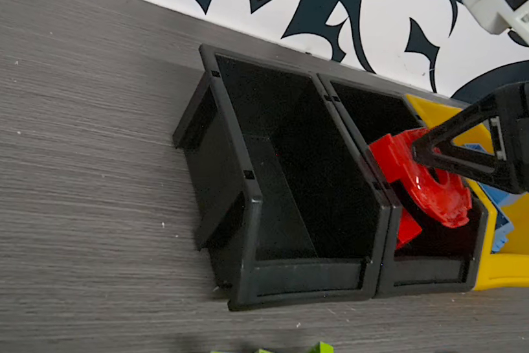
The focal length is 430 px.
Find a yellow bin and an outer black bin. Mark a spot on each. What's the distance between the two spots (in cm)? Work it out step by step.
Yellow bin: at (520, 265), depth ~ 40.0 cm
Outer black bin: at (292, 201), depth ~ 38.6 cm
Gap in the image plane ~ 22.1 cm
Depth gap = 40.0 - 38.6 = 1.4 cm
Straight-line distance = sqrt(gap in the image plane**2 + depth gap**2) = sqrt(22.1**2 + 1.4**2) = 22.1 cm
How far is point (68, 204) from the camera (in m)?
0.29
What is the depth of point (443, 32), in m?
0.73
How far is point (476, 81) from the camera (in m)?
0.83
